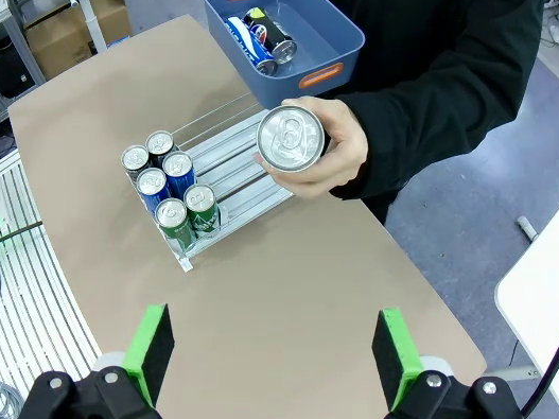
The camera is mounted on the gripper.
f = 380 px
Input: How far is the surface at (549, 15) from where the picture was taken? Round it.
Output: about 271 centimetres
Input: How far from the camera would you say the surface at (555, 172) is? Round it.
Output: about 200 centimetres
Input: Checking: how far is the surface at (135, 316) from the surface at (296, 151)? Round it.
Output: about 48 centimetres
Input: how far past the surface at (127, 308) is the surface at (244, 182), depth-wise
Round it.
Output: about 12 centimetres
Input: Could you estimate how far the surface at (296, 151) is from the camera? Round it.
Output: about 36 centimetres
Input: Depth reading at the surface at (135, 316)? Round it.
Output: about 65 centimetres
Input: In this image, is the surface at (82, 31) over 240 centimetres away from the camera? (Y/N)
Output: N
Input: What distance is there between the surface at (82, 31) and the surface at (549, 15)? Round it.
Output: about 398 centimetres
